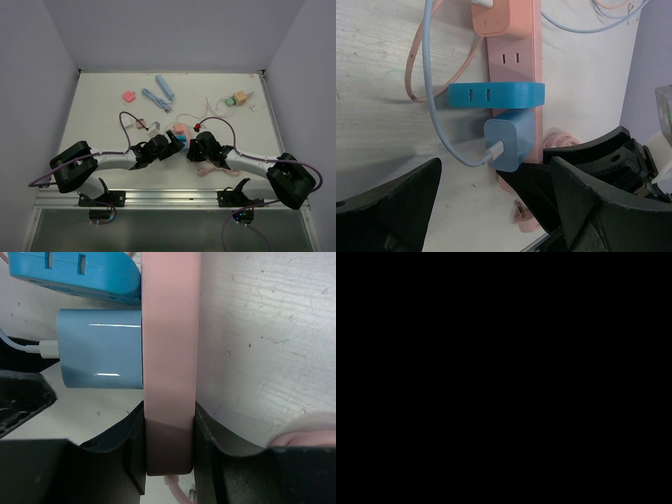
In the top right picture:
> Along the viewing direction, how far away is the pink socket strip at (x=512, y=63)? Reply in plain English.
Looks like 0.169 m.
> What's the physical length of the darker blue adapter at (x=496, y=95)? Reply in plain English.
Around 0.072 m, longest side.
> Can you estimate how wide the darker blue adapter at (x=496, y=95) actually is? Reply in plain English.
Looks like 0.016 m.
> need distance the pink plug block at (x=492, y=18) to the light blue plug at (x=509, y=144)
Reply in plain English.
Roughly 0.087 m.
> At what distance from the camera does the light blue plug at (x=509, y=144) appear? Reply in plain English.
I'd estimate 0.149 m.
